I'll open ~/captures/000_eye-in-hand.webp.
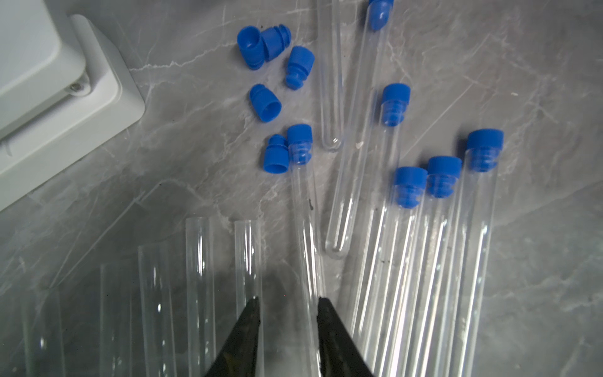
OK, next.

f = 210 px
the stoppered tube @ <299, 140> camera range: 5 in
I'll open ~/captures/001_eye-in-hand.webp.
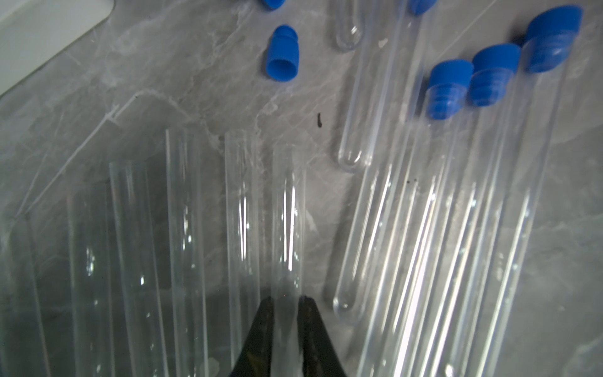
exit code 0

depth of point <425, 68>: 4 in
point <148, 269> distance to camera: 4 in
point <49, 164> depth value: 5 in
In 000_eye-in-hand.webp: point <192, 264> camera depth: 5 in
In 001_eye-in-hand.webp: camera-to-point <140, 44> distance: 5 in
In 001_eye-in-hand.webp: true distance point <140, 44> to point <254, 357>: 6 in
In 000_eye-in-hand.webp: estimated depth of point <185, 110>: 6 in
